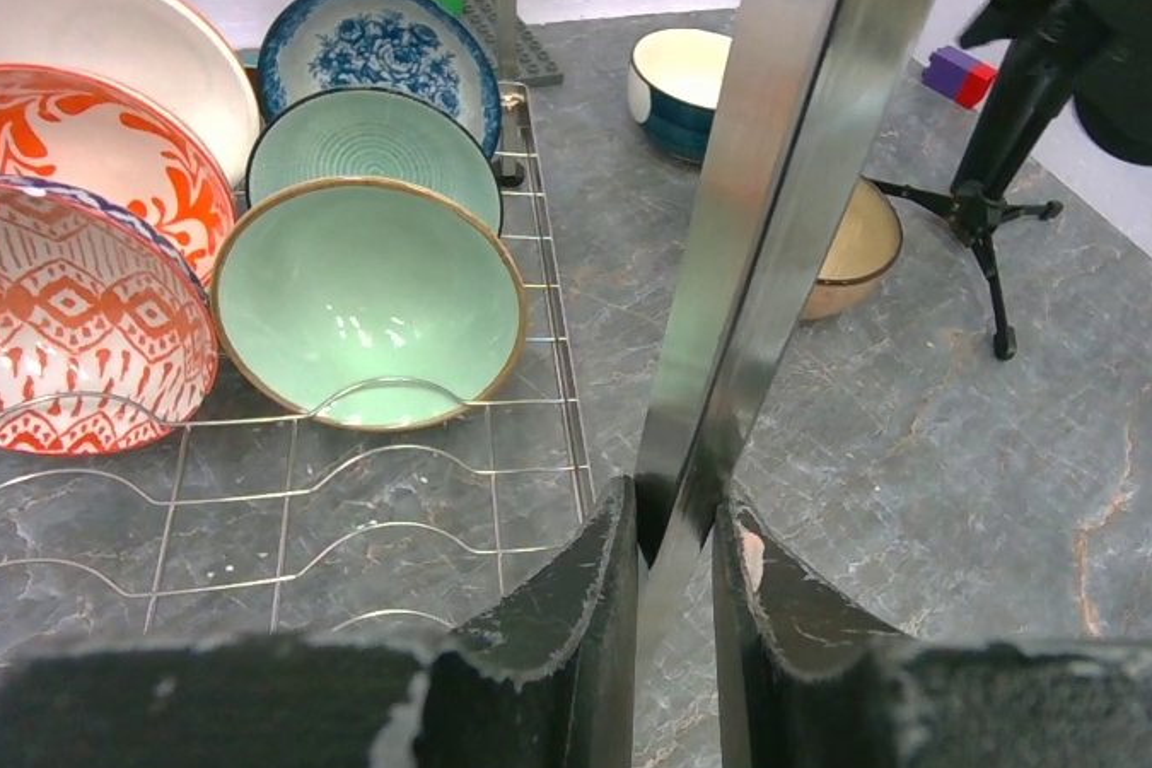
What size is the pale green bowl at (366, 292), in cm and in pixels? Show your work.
Physical size: about 12.6 cm
Opposite edges: (214, 303), (524, 303)
Apparent size = 524 - 214 = 310 px
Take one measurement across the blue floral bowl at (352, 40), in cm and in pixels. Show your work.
Physical size: about 12.0 cm
Opposite edges: (263, 42), (496, 82)
Apparent size = sqrt((496 - 263)^2 + (82 - 42)^2) = 236 px
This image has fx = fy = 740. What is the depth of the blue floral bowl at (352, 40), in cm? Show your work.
Distance from the camera = focal length * physical size / apparent size = 740 * 12.0 / 236 = 37.6 cm
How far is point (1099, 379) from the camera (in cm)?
51.7
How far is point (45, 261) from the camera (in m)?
0.285
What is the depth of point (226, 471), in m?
0.345
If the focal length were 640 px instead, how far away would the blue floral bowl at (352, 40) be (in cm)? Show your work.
Distance from the camera = focal length * physical size / apparent size = 640 * 12.0 / 236 = 32.5 cm
